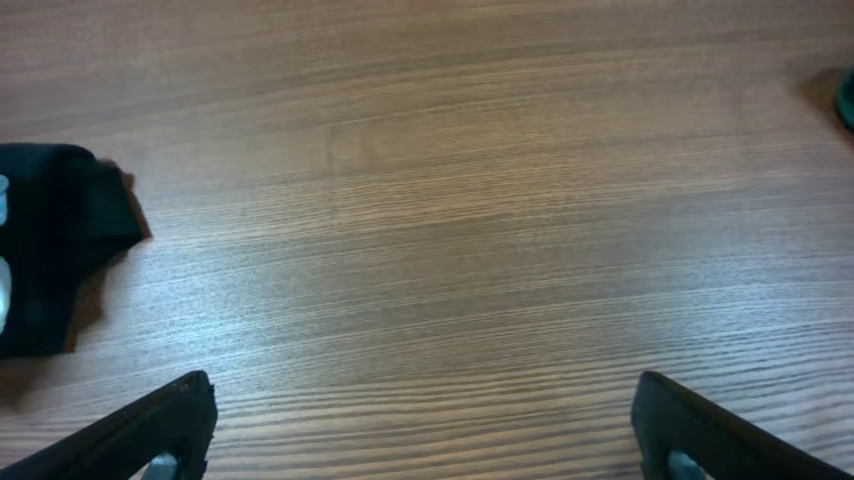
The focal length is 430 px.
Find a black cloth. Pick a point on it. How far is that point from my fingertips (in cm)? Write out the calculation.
Where the fingertips would meet: at (423, 393), depth ≈ 9.5 cm
Black cloth: at (72, 226), depth ≈ 32.4 cm
Forward = object depth − fingertip depth = 32.4 − 9.5 = 22.9 cm
Right of the fingertips ≈ -26.8 cm
Down from the fingertips ≈ -4.5 cm
Distance = √(forward² + right² + down²) = √(22.9² + (-26.8)² + (-4.5)²) = 35.5 cm
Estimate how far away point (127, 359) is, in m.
0.327
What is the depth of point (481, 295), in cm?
34.3
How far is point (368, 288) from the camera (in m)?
0.345
